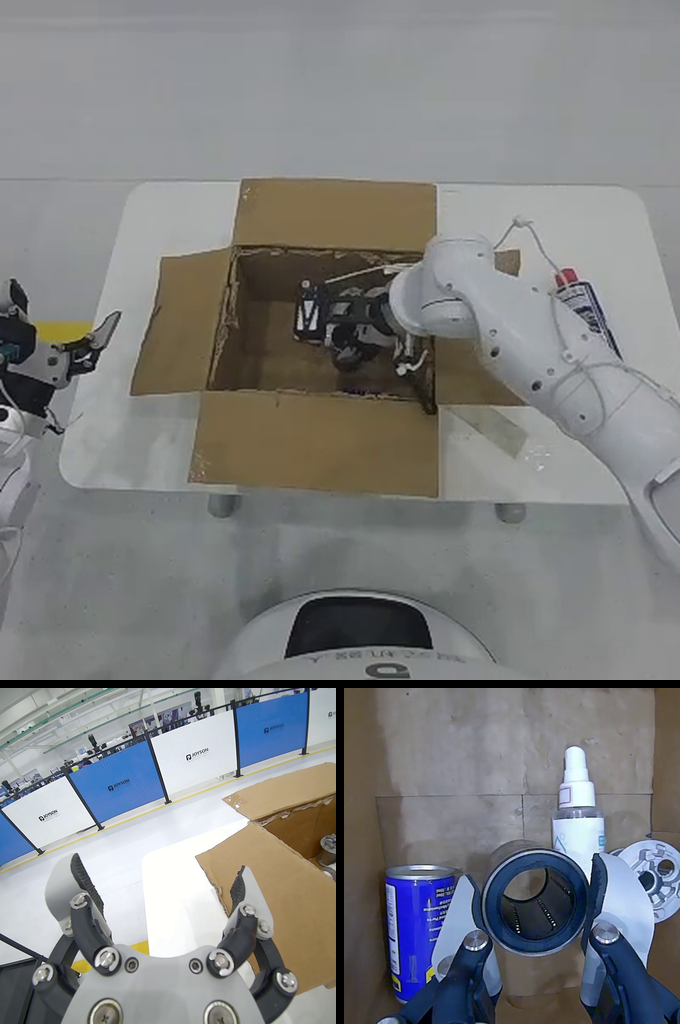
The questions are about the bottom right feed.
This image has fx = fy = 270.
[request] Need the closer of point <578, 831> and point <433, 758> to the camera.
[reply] point <578, 831>
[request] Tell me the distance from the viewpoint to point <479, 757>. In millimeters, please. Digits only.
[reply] 217
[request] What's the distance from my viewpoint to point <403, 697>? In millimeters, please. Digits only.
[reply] 216
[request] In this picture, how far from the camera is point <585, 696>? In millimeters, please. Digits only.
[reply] 213
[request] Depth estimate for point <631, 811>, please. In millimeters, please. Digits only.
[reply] 225
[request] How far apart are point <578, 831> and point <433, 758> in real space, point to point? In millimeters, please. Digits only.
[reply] 121
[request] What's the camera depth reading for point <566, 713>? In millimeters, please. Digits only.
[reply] 215
